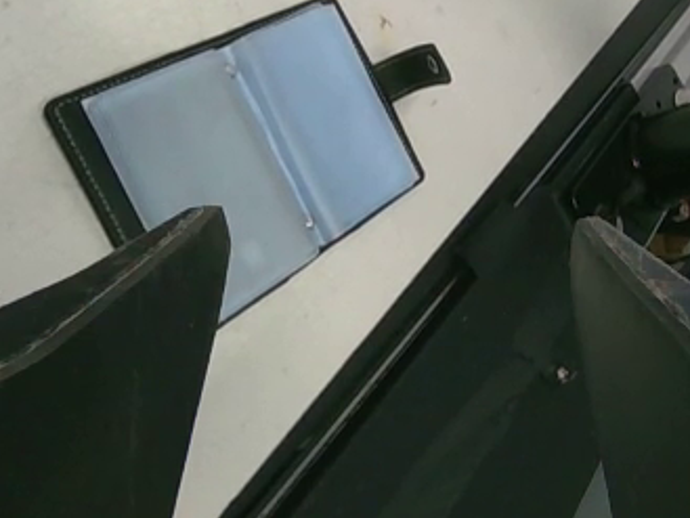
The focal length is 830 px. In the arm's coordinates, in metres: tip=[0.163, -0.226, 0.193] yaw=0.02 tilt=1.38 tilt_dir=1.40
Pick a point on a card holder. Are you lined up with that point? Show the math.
Card holder: pixel (267, 122)
Going straight down, the gripper lands at: (24, 346)
Offset right in the image ~ 0.078 m
Offset up in the image ~ 0.103 m
Image right, in the arm's axes = (cos(yaw), sin(yaw)) = (cos(0.02), sin(0.02)) = (1.000, 0.020)
Image up, in the arm's axes = (-sin(yaw), cos(yaw)) = (-0.020, 1.000)
Move = offset right * image right + offset up * image up = 0.078 * (1.000, 0.020) + 0.103 * (-0.020, 1.000) = (0.076, 0.105) m
New position = tip + move = (0.163, -0.226) + (0.076, 0.105) = (0.239, -0.121) m
Distance to move = sqrt(0.076**2 + 0.105**2) = 0.130 m
Lined up (within 0.02 m)? 0.130 >= 0.02, so no
